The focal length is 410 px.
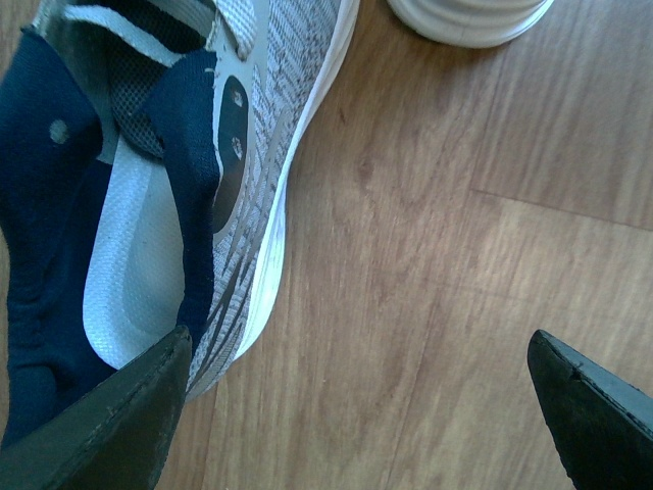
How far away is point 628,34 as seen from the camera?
0.624 ft

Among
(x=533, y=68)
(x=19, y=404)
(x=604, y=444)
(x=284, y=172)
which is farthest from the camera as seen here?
(x=533, y=68)

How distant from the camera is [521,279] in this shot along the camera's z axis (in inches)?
8.37

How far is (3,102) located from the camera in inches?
3.35

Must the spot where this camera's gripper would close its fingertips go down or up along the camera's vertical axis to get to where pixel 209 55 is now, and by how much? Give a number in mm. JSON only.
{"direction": "up", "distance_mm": 67}

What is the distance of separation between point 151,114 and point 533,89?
0.179 m

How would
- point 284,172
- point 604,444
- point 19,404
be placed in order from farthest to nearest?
point 284,172 > point 19,404 > point 604,444

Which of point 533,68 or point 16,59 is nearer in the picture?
point 16,59

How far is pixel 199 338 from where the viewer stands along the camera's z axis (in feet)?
0.394

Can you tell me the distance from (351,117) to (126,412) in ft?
0.534

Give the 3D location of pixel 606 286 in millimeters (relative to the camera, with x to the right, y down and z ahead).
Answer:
(149, 19, 214)

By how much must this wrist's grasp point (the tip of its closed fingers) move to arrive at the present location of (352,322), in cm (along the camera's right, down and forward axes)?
(0.6, 1.6, 11.6)

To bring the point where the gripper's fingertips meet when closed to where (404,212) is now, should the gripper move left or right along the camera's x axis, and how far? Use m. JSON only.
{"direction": "right", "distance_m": 0.031}

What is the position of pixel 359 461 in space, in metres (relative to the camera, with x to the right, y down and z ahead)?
(0.019, 0.122, 0.232)

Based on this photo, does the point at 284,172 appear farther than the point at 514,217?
No

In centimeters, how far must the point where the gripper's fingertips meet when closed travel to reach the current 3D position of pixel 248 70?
7.7

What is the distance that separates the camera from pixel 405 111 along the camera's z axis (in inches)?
7.71

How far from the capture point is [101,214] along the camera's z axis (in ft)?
0.495

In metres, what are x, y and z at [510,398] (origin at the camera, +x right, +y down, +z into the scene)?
(0.103, 0.083, 0.226)

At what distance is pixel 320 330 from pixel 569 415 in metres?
0.143

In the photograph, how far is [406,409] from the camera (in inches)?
8.91

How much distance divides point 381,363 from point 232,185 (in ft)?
0.504

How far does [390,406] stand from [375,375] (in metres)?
0.021

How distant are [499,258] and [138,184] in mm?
174

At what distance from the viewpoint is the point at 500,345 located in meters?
0.220

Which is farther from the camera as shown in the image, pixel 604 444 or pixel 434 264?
pixel 434 264

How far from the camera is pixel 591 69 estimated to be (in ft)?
0.634
